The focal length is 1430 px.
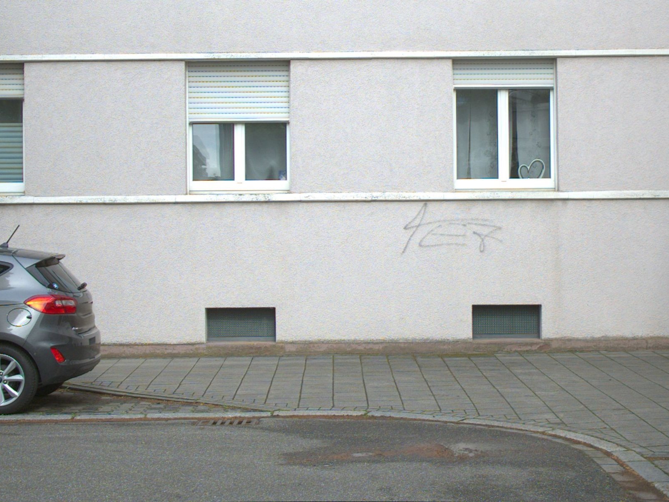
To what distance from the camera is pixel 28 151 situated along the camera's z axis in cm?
1653

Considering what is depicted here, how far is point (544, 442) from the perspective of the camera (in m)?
10.4

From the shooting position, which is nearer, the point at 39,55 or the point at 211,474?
the point at 211,474

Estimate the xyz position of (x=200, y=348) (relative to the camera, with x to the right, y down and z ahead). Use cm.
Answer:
(-151, 109, 1622)

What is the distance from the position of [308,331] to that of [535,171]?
328 centimetres

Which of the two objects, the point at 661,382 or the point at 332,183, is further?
the point at 332,183

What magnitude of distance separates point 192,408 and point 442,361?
3856 millimetres

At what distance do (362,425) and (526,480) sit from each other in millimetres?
2748

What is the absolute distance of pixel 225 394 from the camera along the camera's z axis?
1334 cm

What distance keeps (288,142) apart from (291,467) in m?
7.74

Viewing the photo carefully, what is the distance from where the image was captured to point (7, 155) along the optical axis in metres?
16.5

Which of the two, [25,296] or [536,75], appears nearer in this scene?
[25,296]

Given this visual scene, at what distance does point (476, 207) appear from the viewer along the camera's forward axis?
16234 mm

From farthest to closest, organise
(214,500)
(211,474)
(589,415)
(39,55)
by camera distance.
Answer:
(39,55)
(589,415)
(211,474)
(214,500)

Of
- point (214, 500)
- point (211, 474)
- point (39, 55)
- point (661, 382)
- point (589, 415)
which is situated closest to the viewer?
point (214, 500)

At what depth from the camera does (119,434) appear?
11.0 m

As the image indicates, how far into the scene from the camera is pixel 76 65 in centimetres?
1623

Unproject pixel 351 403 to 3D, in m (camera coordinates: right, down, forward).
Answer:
(0.15, 1.32, 12.58)

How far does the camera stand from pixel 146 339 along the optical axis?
16.3 metres

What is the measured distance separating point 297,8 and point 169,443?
712 centimetres

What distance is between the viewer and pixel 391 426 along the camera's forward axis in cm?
1128

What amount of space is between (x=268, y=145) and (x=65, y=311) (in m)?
4.86

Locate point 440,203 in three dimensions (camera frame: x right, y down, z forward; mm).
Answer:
(1206, -528, 16229)
